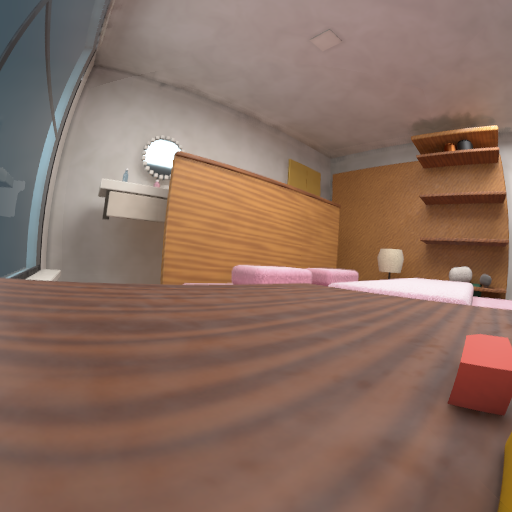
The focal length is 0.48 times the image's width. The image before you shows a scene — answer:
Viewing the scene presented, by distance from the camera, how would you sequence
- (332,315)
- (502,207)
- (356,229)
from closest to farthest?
1. (332,315)
2. (502,207)
3. (356,229)

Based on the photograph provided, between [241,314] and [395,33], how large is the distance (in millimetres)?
2376

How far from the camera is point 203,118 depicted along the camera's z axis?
101.19 inches

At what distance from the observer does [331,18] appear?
1226 millimetres

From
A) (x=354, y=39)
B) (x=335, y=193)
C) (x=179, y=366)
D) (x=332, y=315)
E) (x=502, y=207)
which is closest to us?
(x=179, y=366)

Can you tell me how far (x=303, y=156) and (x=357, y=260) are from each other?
1831 millimetres

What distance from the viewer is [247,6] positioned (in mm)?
1195

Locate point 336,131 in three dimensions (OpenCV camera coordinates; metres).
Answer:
(1.168, -1.806, 3.144)

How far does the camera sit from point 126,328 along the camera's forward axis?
0.228 m

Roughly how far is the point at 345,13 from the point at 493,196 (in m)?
2.262

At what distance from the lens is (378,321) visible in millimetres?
338

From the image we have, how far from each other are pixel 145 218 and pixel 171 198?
309mm

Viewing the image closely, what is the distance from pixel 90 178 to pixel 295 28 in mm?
2245

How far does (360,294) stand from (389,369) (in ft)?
1.700

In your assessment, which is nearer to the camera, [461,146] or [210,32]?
[210,32]

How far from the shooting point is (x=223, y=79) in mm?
2199

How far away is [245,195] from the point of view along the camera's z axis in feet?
6.678

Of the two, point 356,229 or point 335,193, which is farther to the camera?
point 335,193

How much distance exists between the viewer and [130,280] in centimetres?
218.9

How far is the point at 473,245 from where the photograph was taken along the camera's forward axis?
2.092m

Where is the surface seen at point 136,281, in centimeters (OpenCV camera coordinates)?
(-117.5, 25.1, 222.9)

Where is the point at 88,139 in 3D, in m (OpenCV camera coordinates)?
(-1.604, -1.115, 1.803)

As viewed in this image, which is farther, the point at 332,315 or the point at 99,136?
the point at 99,136
